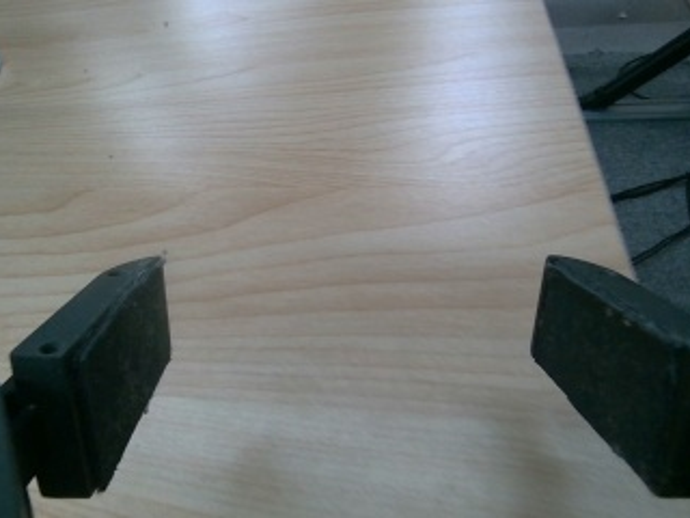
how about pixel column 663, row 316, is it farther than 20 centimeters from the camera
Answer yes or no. no
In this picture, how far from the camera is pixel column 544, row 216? approximately 6 inches
